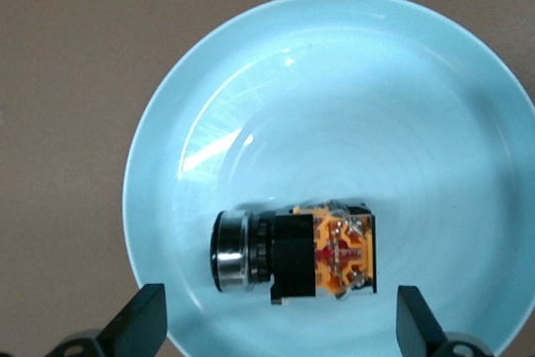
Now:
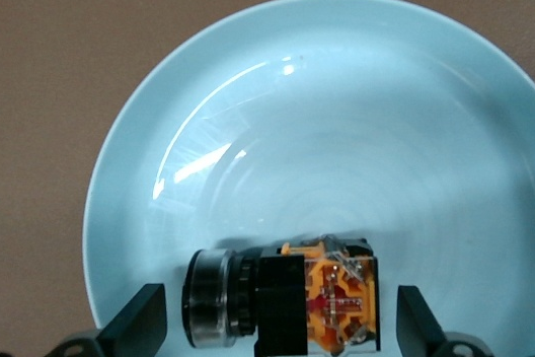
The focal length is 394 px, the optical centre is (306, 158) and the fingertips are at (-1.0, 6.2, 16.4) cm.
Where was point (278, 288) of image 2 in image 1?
[291, 240]
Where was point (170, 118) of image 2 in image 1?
[196, 99]
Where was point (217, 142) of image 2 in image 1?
[236, 119]
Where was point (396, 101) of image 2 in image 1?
[393, 86]
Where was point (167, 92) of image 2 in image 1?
[194, 76]
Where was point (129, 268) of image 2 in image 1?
[161, 228]
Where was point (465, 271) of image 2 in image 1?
[449, 233]
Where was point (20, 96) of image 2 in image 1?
[62, 79]
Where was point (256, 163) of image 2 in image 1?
[270, 138]
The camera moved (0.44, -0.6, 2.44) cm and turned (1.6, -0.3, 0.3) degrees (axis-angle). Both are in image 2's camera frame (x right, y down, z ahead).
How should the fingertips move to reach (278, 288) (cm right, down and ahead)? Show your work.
Same point in image 1: (291, 240)
Lens distortion: small
With the camera's turn undone = (291, 240) rotated by (-1.6, 0.3, -0.3) degrees = (293, 252)
Parallax in y = 252 - 288 = -36 px
Pixels from centre = 252 - 158 = 94 px
Depth = (focal length * move down - pixels from centre * move ahead) / parallax = (394 * (-0.6) - 94 * 2.44) / (-36) = (-236.4 - 229.36) / (-36) = -465.76 / (-36) = 12.9 cm
Right of the camera = (x - centre x) * depth / focal length = (278 - 306) * 12.9 / 394 = -0.9 cm
Down from the camera = (y - centre y) * depth / focal length = (288 - 158) * 12.9 / 394 = 4.3 cm
Offset = (right, down, depth) - fingertips = (-0.9, 4.3, 12.9) - (-1.0, 6.2, 16.4) = (0.1, -1.9, -3.5) cm
Would closing now pinch that exact spot? no
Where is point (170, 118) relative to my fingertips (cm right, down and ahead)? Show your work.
Same point in image 1: (196, 99)
Lens distortion: small
With the camera's turn undone = (196, 99) rotated by (-1.6, 0.3, -0.3) degrees = (198, 111)
Parallax in x = 198 - 170 = 28 px
Pixels from centre = 198 - 306 = -108 px
Depth = (focal length * move right - pixels from centre * move ahead) / parallax = (394 * 0.44 - (-108) * 2.44) / 28 = (173.36 - (-263.52)) / 28 = 436.88 / 28 = 15.6 cm
Right of the camera = (x - centre x) * depth / focal length = (170 - 306) * 15.6 / 394 = -5.4 cm
Down from the camera = (y - centre y) * depth / focal length = (118 - 158) * 15.6 / 394 = -1.6 cm
Offset = (right, down, depth) - fingertips = (-5.4, -1.6, 15.6) - (-1.0, 6.2, 16.4) = (-4.4, -7.8, -0.8) cm
Would closing now pinch that exact spot? no
